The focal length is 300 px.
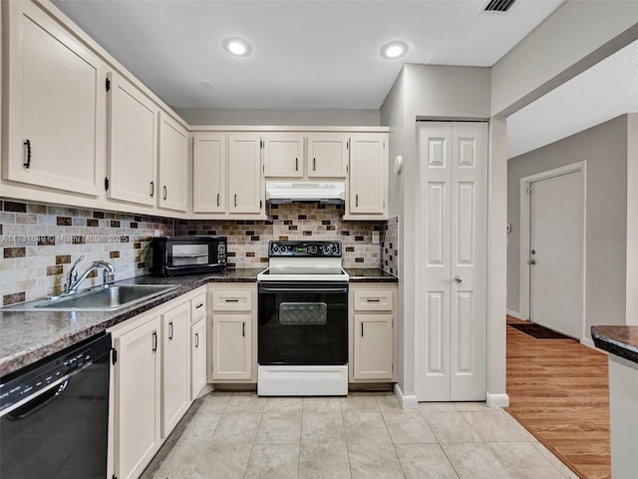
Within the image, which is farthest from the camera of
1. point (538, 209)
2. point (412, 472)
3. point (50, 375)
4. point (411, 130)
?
point (538, 209)

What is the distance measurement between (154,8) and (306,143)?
53.3 inches

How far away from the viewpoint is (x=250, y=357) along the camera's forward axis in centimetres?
238

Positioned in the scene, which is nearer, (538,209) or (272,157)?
(272,157)

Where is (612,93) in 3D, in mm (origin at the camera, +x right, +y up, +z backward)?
(2509, 1248, -2570)

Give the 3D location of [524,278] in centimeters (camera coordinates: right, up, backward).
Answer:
(298, -57, -435)

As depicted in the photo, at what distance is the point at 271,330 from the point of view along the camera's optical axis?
7.72ft

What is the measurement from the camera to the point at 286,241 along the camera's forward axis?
9.53 ft

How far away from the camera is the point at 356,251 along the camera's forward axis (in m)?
3.01

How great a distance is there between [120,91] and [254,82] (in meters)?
1.06

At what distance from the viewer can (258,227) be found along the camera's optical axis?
300 centimetres

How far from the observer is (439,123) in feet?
7.38

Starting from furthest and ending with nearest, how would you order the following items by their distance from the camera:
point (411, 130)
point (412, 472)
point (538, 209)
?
point (538, 209)
point (411, 130)
point (412, 472)

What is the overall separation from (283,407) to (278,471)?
0.60 metres

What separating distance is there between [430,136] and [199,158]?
1929 millimetres

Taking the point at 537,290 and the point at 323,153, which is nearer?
the point at 323,153

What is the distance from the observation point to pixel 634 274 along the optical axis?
2.99m

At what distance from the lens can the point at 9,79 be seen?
107 cm

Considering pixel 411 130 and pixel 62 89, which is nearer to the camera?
pixel 62 89

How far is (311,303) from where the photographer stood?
2334 mm

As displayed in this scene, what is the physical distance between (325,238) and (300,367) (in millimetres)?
1231

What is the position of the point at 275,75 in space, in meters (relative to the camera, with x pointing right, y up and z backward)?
(-0.34, 1.27, -2.33)

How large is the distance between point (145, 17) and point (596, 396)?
408 cm
